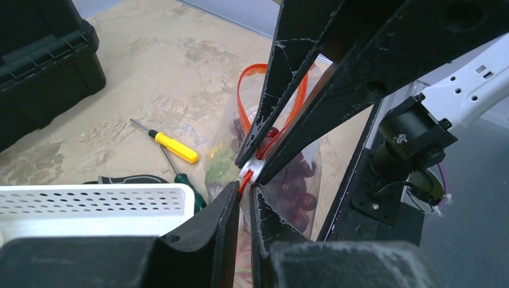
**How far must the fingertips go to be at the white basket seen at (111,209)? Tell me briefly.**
The separation between the fingertips and the white basket seen at (111,209) measures 28.4cm.

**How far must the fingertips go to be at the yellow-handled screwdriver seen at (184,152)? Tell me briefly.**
The yellow-handled screwdriver seen at (184,152) lies roughly 29.6cm from the fingertips.

